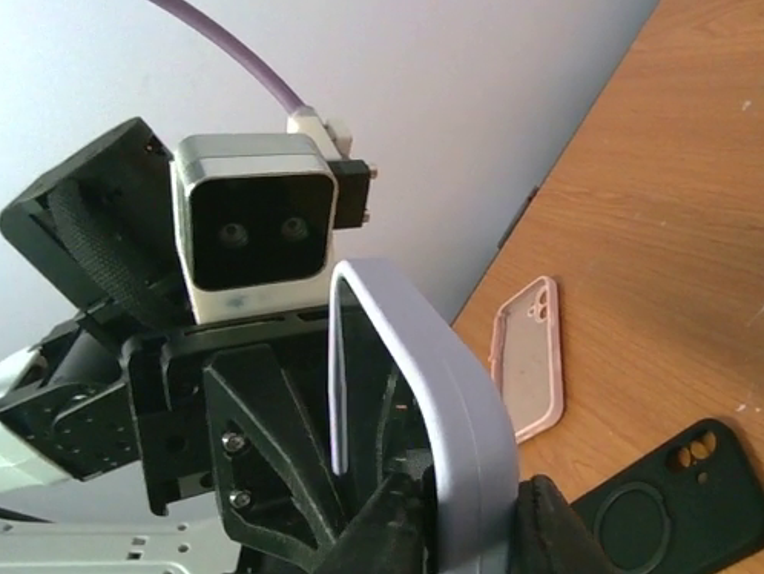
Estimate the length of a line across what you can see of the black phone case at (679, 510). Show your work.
Physical size ≈ 7.6 cm
Edges: (644, 456), (719, 570)
Apparent size = √((719 - 644)² + (570 - 456)²) = 136 px
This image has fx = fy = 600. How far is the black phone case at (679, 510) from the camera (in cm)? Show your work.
Depth = focal length × physical size / apparent size = 600 × 7.6 / 136 = 33.5 cm
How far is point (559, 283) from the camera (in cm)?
54.2
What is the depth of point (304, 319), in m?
0.207
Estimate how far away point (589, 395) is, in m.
0.440
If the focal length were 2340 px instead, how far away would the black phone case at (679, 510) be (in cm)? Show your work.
Depth = focal length × physical size / apparent size = 2340 × 7.6 / 136 = 130.8 cm
